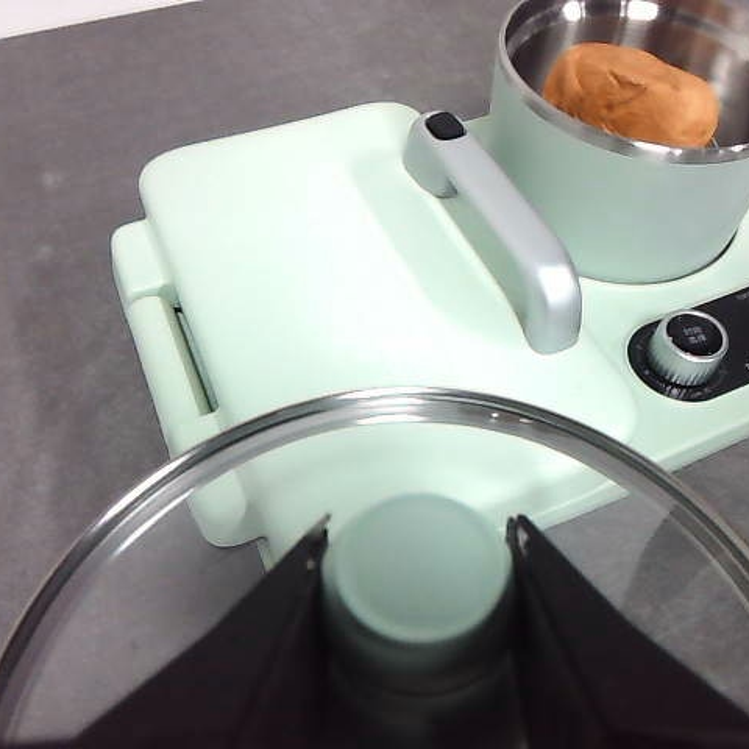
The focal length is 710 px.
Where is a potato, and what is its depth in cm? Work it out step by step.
Location: (629, 95)
Endpoints: (549, 70), (719, 117)
Size in the image = √((719 − 549)² + (117 − 70)²) = 176 px
Actual size ≈ 9.0 cm
Distance from the camera = focal length × actual size ÷ size in the image = 710 × 9.0 ÷ 176 = 36.3 cm
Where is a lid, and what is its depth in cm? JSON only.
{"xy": [408, 593], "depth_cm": 10.4}
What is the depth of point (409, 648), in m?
0.10
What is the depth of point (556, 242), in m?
0.30
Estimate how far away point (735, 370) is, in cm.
35.1
